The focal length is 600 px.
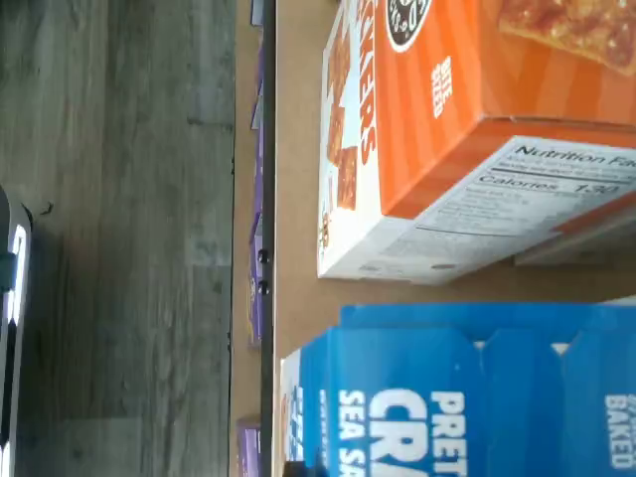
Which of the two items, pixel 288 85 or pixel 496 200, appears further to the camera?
pixel 288 85

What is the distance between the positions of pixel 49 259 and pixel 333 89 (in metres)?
0.847

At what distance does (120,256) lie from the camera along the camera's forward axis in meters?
1.027

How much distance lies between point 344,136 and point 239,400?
747 mm

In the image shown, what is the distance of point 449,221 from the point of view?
20.5 centimetres

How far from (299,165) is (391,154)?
15.4cm

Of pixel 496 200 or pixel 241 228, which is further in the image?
pixel 241 228

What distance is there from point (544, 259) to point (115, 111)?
94.0 centimetres

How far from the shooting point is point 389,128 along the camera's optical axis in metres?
0.197

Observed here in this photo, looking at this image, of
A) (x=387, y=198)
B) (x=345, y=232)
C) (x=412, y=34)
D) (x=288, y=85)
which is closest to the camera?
(x=412, y=34)

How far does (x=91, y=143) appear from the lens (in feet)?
3.486

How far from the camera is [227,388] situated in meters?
1.008

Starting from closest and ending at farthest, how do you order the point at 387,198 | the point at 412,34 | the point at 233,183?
the point at 412,34
the point at 387,198
the point at 233,183

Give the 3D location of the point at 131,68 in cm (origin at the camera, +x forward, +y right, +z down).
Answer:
(110.9, -35.8, -33.3)

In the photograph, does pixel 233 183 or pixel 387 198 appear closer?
pixel 387 198

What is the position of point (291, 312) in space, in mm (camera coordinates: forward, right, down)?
(325, -19, 34)

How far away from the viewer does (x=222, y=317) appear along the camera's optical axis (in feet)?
3.389

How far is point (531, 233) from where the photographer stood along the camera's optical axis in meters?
0.216

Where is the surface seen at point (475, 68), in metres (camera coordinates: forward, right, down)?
(0.134, 0.033, -0.040)

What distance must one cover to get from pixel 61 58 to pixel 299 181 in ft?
3.053

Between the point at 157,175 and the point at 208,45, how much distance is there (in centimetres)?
27.9

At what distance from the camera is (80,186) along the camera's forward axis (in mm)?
1042

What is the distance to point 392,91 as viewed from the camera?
0.195 metres
